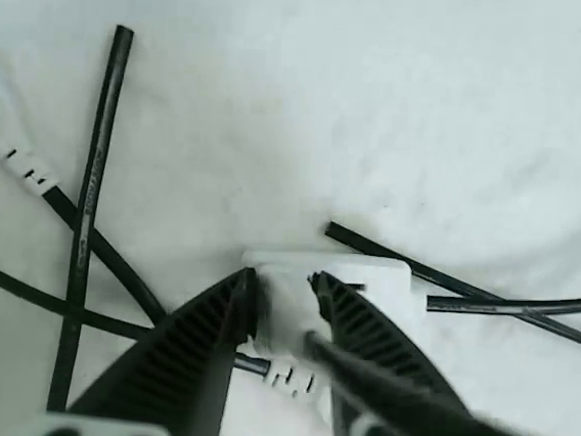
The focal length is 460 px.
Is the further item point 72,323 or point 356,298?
point 72,323

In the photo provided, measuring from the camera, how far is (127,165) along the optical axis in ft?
0.473

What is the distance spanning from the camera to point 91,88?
14.3 cm

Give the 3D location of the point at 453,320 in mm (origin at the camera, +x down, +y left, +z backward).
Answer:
(35, -56, -157)

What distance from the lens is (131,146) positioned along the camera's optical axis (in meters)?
0.144

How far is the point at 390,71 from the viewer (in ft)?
0.504

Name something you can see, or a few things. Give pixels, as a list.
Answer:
- crossed black cables [91,187]

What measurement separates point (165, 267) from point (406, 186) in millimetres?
83

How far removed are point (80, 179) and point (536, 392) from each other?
168 millimetres

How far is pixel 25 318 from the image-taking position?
0.463ft

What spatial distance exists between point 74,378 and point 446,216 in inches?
5.15

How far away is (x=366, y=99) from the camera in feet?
0.501

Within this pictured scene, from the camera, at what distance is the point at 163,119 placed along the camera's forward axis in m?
0.145

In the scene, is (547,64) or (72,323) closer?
(72,323)

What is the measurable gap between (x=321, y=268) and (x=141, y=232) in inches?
2.27

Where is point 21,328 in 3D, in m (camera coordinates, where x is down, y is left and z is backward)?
(0.034, 0.082, -0.141)

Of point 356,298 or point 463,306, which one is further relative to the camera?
point 463,306

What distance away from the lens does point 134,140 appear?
14.4 centimetres
